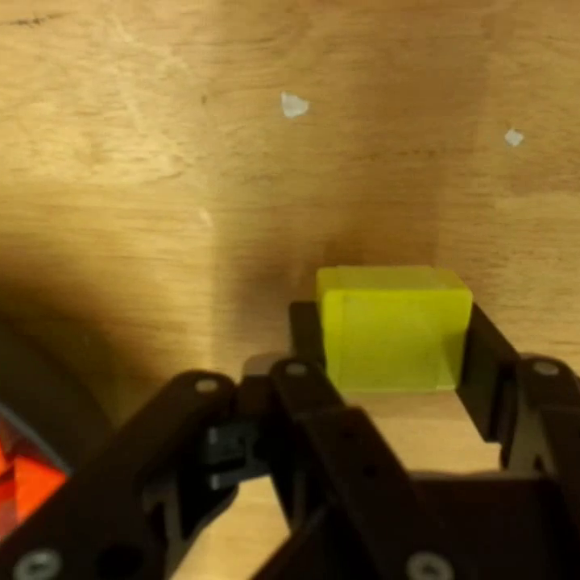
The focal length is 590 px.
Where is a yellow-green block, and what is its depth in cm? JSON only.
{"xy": [397, 345], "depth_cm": 15.1}
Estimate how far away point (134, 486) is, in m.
0.090
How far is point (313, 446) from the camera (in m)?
0.093
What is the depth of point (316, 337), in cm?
14.4
